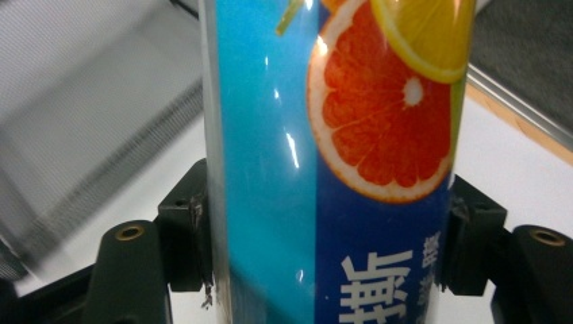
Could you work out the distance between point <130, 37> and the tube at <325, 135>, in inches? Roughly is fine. 14 in
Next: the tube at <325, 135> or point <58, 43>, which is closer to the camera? The tube at <325, 135>
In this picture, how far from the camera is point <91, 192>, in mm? 277 mm
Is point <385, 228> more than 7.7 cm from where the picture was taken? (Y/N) N
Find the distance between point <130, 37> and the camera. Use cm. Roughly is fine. 33 cm
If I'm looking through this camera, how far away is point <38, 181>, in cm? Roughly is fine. 28 cm
